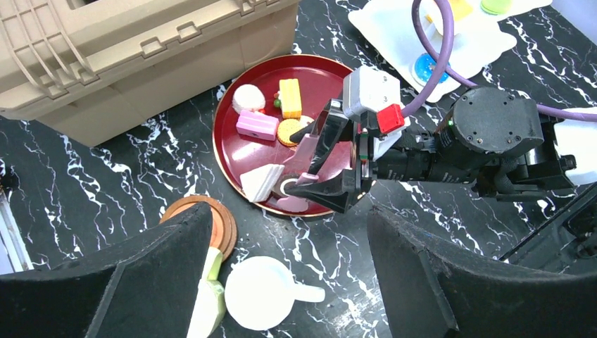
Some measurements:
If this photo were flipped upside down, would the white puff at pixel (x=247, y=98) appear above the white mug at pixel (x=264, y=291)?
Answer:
No.
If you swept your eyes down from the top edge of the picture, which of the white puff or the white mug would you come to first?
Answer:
The white puff.
